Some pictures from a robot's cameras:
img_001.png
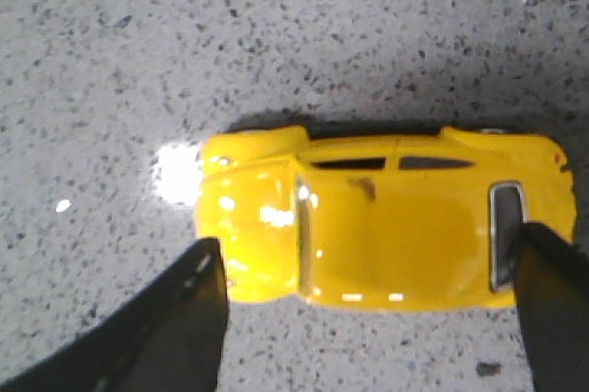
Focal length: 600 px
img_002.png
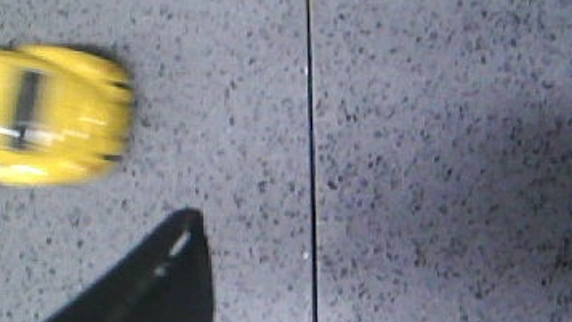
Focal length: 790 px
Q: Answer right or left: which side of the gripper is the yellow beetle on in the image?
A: left
